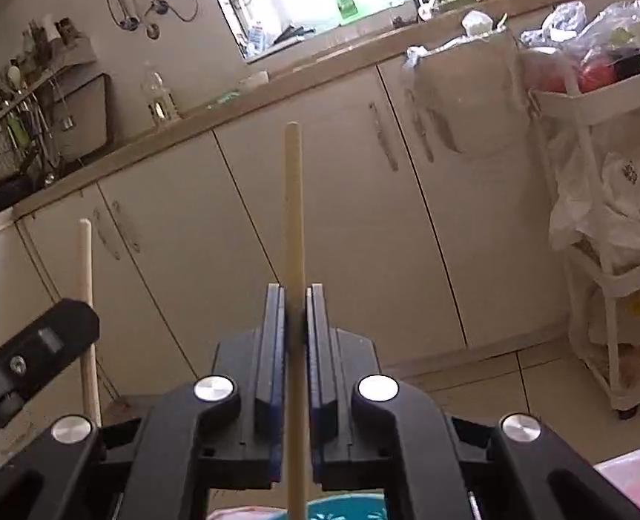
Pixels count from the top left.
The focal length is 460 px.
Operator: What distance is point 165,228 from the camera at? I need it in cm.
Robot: 106
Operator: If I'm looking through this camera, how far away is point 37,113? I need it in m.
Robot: 1.42
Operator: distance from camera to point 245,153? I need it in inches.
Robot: 37
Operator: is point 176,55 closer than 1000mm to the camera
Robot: No
